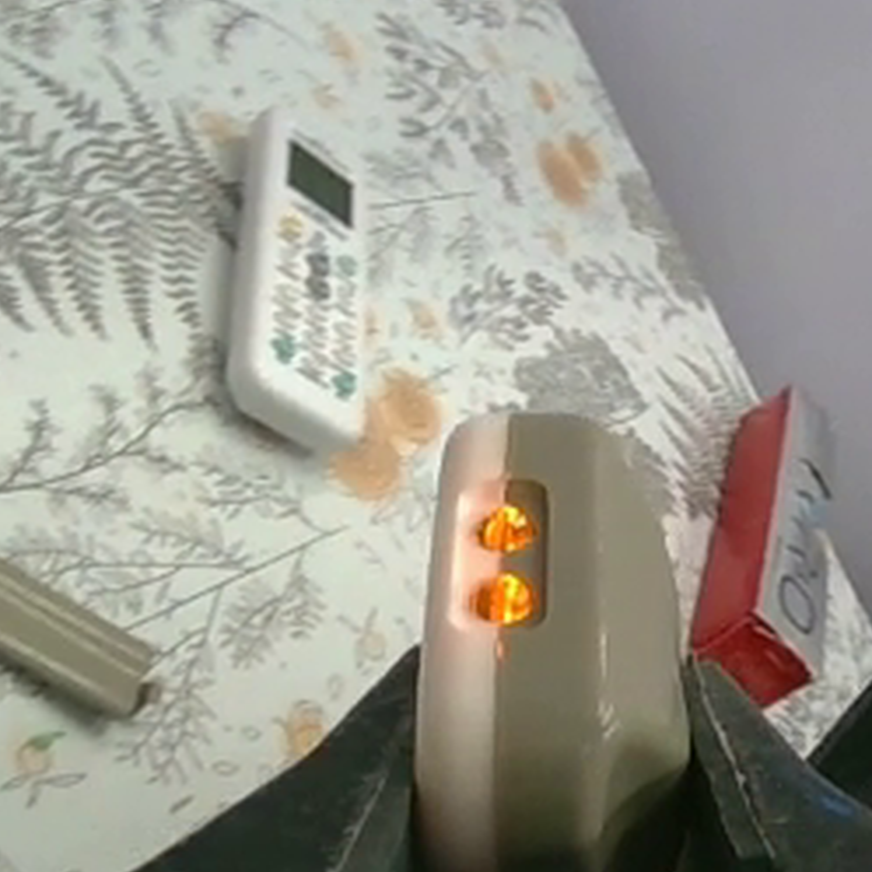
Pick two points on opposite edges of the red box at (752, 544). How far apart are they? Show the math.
Real size ≈ 5.8 cm
Edge pixels: (708, 540), (829, 553)
Size in the image = √((829 − 708)² + (553 − 540)²) = 122 px
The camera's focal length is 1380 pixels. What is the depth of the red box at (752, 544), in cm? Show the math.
Distance = focal length × real size / size in the image = 1380 × 5.8 / 122 = 65.6 cm
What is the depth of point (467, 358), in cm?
55.6
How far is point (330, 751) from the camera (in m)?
0.113
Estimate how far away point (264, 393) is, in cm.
41.8
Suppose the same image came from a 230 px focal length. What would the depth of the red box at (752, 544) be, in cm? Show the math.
Distance = focal length × real size / size in the image = 230 × 5.8 / 122 = 10.9 cm
